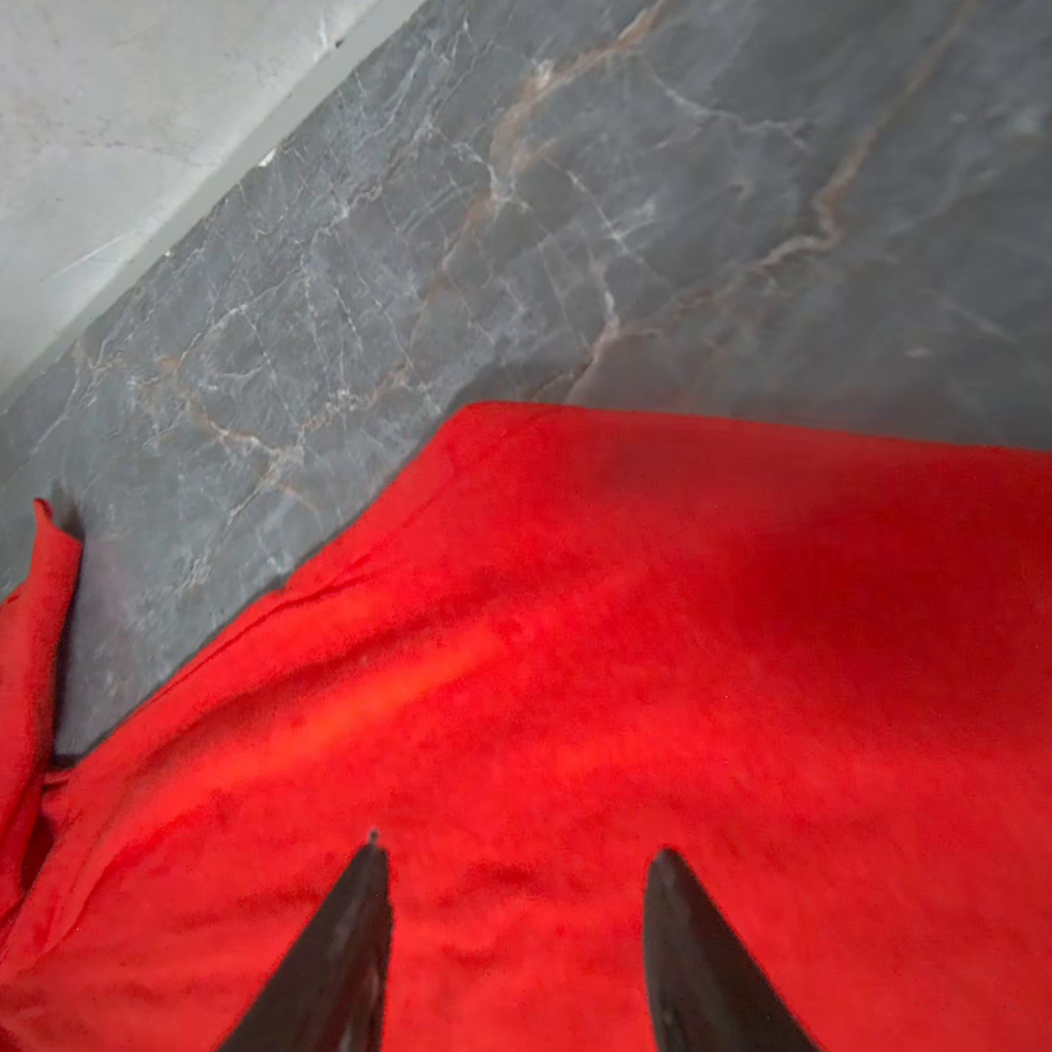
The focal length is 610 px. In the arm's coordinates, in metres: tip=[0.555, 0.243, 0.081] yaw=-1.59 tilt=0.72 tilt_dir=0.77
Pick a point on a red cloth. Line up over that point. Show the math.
Red cloth: pixel (897, 673)
Going straight down, the gripper lands at: (648, 755)
Offset right in the image: about 0.051 m
Offset up in the image: about 0.023 m
Image right, in the arm's axes = (cos(yaw), sin(yaw)) = (cos(-1.59), sin(-1.59)) = (-0.019, -1.000)
Image up, in the arm's axes = (-sin(yaw), cos(yaw)) = (1.000, -0.019)
Move = offset right * image right + offset up * image up = 0.051 * (-0.019, -1.000) + 0.023 * (1.000, -0.019) = (0.022, -0.051) m
Goal = tip + move = (0.555, 0.243) + (0.022, -0.051) = (0.577, 0.192) m
Length of the move = sqrt(0.022^2 + (-0.051)^2) = 0.056 m
Lined up to begin with (within 0.02 m)? 0.056 >= 0.02, so no
